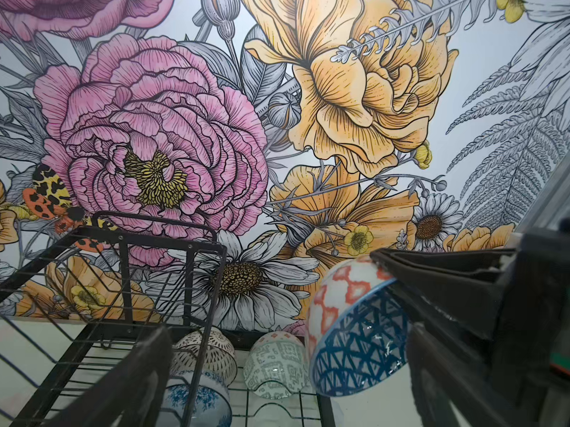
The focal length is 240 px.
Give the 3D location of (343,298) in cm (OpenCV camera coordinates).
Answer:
(3.6, 4.8, 14.9)

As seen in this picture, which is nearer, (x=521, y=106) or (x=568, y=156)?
(x=521, y=106)

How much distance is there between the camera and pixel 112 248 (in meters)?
0.44

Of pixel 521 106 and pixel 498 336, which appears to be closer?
pixel 498 336

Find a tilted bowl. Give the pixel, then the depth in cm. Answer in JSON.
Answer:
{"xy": [356, 332], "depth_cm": 20.6}

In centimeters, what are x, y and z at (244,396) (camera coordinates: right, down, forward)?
(-6.8, 28.6, 41.3)

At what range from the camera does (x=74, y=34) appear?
0.30 metres

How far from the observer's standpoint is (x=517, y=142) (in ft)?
1.35

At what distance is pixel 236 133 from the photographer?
372mm

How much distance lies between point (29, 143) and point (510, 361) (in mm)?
549

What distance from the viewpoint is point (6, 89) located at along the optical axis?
1.067ft

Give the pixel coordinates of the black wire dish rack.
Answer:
(123, 236)

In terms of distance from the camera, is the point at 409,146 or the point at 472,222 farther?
the point at 472,222

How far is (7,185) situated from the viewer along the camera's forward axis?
381mm

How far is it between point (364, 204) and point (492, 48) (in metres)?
0.29

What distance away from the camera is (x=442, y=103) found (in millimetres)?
375

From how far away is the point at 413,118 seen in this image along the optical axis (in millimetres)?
382

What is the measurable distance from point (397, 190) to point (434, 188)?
0.07 metres

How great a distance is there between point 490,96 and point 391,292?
42.0 centimetres
